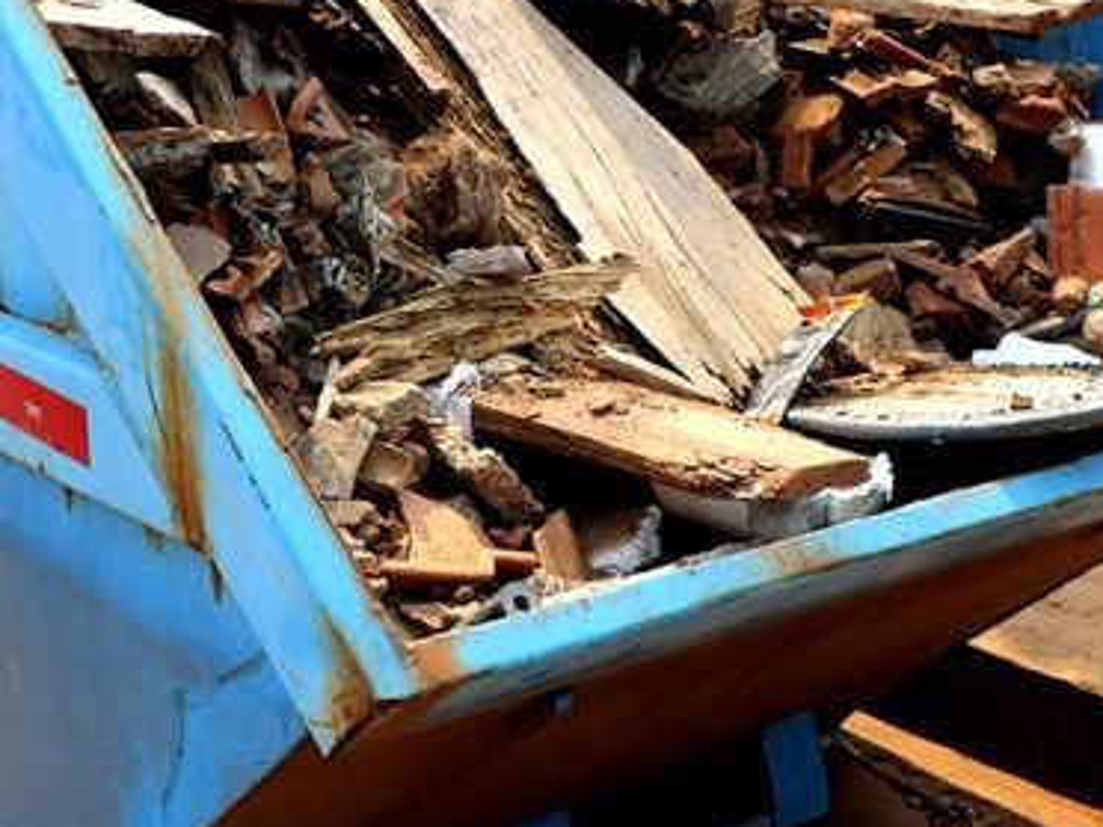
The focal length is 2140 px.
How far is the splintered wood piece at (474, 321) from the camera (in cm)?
224.2
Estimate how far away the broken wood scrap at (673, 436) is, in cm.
207.4
